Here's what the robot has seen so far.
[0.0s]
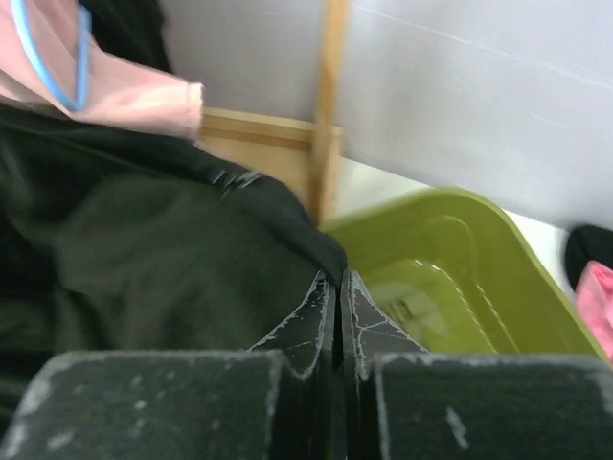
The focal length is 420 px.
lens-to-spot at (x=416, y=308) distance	501 mm
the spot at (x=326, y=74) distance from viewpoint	339 mm
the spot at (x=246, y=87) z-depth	598 mm
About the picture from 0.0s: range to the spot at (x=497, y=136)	506 mm
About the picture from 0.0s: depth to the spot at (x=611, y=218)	549 mm
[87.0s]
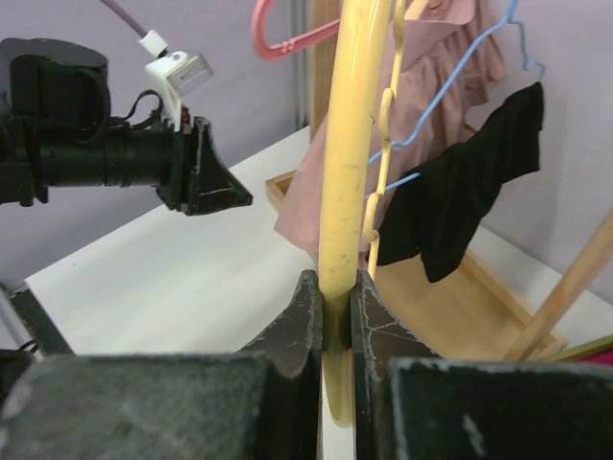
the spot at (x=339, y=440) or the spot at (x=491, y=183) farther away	the spot at (x=491, y=183)
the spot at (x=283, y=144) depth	1016 mm
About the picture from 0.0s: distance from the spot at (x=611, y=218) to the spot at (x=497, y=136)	220 mm
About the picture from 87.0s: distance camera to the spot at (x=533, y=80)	622 mm
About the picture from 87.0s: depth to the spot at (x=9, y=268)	780 mm
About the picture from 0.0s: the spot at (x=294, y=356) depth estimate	76 mm
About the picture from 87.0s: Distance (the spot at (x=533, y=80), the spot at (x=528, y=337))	404 mm
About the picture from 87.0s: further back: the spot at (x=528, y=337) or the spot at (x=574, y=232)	the spot at (x=574, y=232)
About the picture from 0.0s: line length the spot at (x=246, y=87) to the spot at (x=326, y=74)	287 mm
